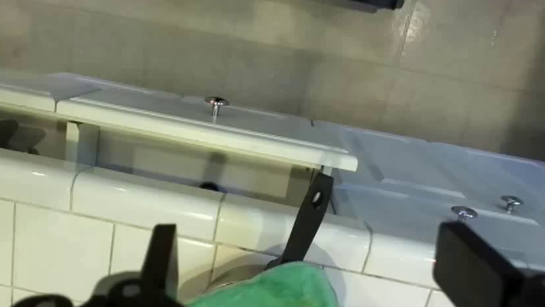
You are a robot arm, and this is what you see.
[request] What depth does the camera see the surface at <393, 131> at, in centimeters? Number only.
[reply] 143.7
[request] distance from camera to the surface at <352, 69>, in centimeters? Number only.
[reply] 139.7
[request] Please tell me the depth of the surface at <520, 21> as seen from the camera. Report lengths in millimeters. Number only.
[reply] 1356
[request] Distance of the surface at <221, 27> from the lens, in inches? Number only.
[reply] 53.8
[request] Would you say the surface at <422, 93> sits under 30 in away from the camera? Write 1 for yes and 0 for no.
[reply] 0
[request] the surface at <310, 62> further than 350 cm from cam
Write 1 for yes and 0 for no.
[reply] 0
